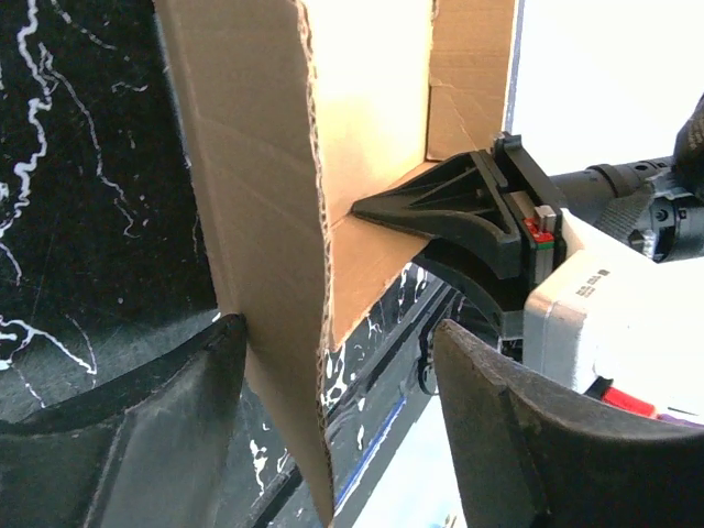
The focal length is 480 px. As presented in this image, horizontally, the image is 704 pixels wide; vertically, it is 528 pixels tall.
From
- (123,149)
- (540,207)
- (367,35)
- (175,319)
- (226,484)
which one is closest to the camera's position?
(123,149)

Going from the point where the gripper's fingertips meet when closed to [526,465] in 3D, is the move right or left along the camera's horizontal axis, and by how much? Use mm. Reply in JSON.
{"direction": "right", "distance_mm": 32}

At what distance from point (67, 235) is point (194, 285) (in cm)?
6.0

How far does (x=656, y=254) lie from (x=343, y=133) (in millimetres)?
179

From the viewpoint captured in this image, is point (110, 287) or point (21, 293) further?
point (110, 287)

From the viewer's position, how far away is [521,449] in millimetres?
76

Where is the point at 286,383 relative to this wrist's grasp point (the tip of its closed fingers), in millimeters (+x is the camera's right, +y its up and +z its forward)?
(-15, -17, -6)

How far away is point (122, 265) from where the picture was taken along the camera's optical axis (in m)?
0.168

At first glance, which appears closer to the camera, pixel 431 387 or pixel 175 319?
pixel 175 319

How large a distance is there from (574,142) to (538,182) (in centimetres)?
52.7

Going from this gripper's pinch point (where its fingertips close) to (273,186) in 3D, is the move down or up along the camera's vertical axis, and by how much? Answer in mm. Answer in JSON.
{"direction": "up", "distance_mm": 38}

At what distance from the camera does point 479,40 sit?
0.344 meters

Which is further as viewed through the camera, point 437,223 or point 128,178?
point 437,223

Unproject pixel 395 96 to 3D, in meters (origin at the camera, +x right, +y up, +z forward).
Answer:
(0.030, 0.116, 0.330)

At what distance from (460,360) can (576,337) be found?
7.0 centimetres

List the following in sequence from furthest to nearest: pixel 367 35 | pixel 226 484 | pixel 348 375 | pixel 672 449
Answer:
pixel 348 375 → pixel 367 35 → pixel 226 484 → pixel 672 449

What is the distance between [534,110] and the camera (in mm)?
690

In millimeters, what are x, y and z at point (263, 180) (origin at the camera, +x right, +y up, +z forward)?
(-21, 20, 115)

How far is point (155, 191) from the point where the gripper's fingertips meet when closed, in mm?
85

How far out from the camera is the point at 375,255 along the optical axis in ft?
0.855

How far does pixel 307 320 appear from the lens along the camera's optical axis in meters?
0.121

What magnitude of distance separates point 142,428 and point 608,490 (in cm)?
6.5

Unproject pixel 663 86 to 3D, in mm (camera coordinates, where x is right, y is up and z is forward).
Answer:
(399, 227, 608)

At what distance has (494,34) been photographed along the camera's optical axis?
0.338 m

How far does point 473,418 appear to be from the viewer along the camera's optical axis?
0.343ft

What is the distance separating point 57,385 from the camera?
0.506 ft

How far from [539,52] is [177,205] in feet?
2.073
